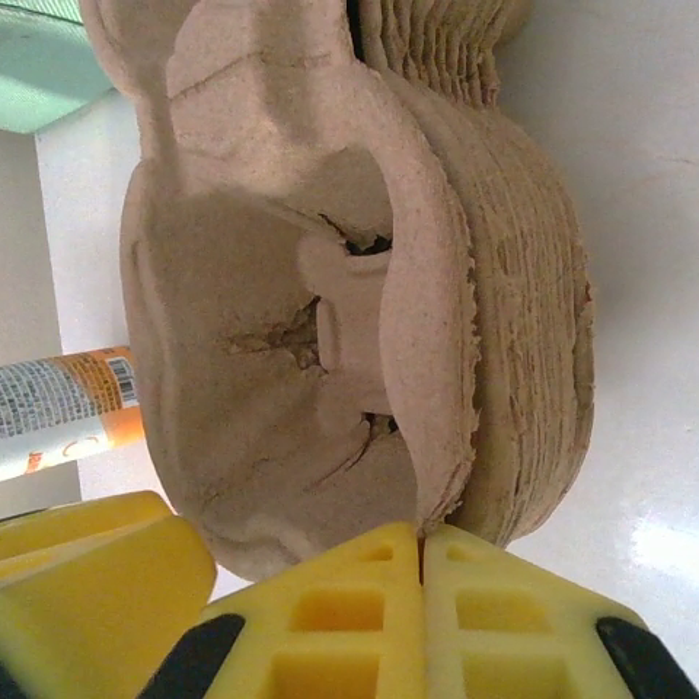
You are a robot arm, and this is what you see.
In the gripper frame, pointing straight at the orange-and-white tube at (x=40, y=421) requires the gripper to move down.
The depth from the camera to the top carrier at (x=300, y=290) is 161 millimeters.
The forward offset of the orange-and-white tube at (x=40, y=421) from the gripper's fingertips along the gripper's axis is 148 millimeters.
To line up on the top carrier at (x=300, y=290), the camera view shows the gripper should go up.
